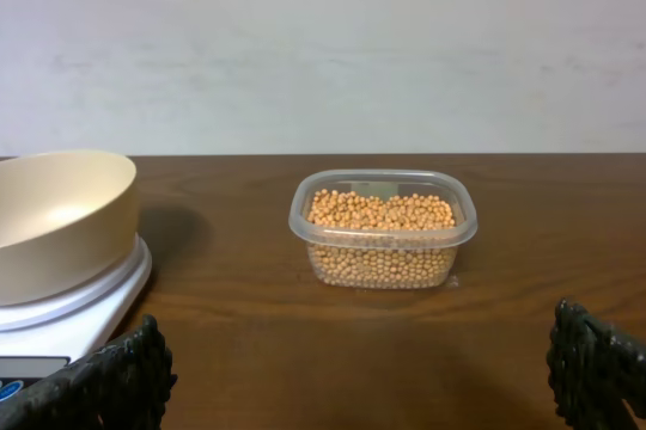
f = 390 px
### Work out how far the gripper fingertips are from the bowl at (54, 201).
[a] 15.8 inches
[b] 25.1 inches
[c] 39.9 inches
[a] 15.8 inches

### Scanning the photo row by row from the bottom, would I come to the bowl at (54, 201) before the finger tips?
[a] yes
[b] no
[b] no

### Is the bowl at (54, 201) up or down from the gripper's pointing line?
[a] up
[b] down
[b] down

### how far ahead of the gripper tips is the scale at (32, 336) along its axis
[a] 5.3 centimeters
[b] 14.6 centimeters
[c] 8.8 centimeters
[b] 14.6 centimeters

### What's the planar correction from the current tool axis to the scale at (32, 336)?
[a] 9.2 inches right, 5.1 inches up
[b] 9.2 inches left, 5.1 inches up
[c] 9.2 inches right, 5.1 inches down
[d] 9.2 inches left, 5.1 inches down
[d] 9.2 inches left, 5.1 inches down

